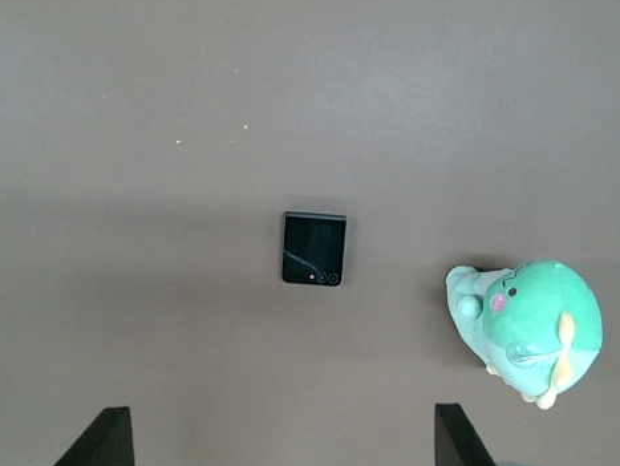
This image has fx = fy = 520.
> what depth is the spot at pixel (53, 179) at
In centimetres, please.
Maybe 60.7 cm.
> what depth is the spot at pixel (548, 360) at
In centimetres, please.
Maybe 43.3 cm.
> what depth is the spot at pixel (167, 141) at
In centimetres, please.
Maybe 59.4 cm.
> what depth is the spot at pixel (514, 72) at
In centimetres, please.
Maybe 56.5 cm.
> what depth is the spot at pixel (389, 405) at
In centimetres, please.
Maybe 63.7 cm.
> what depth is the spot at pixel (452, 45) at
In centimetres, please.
Maybe 56.3 cm.
